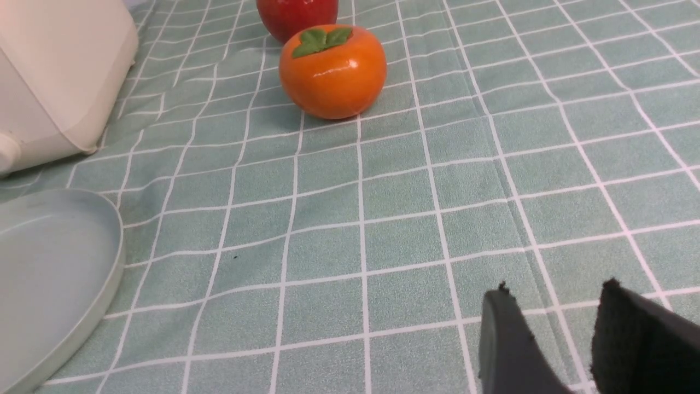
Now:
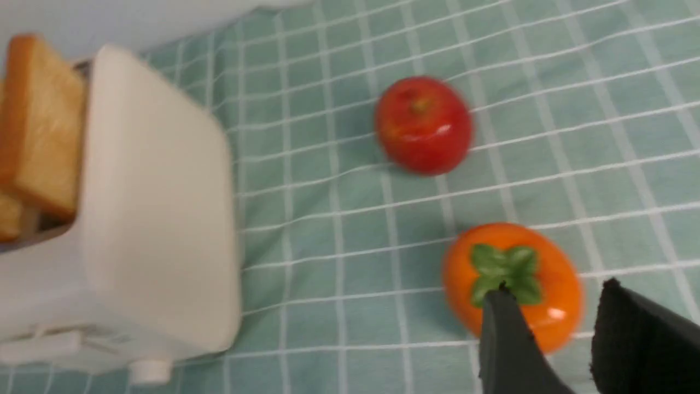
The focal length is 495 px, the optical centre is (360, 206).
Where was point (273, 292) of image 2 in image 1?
[140, 124]
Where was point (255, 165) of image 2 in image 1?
[157, 61]
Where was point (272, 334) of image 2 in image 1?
[127, 146]
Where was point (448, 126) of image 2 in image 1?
out of view
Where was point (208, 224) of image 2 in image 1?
[92, 59]
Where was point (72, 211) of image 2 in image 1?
out of view
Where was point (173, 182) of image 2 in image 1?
[68, 8]
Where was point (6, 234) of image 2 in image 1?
out of view
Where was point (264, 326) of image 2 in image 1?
[121, 142]
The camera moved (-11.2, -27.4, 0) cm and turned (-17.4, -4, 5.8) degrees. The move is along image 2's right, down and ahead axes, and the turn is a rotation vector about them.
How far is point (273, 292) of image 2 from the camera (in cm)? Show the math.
Same point in image 1: (140, 124)
Lens distortion: small
With the camera's turn undone = (140, 124) rotated by (17.4, 4, -5.8) degrees = (146, -15)
Shift in y = -15 - 292 = -307 px
Pixels from centre = -15 - 206 = -221 px
Depth = (focal length × move down - pixels from centre × move ahead) / shift = (495 × (-27.4) - (-221) × 0) / (-307) = (-13563 - 0) / (-307) = -13563 / (-307) = 44.2 cm
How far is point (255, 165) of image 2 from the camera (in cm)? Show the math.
Same point in image 1: (157, 61)
Lens distortion: small
With the camera's turn undone = (157, 61) rotated by (17.4, 4, -5.8) degrees = (148, -93)
Shift in y = -93 - 165 = -258 px
Pixels from centre = -93 - 206 = -299 px
Depth = (focal length × move down - pixels from centre × move ahead) / shift = (495 × (-27.4) - (-299) × 0) / (-258) = (-13563 - 0) / (-258) = -13563 / (-258) = 52.6 cm
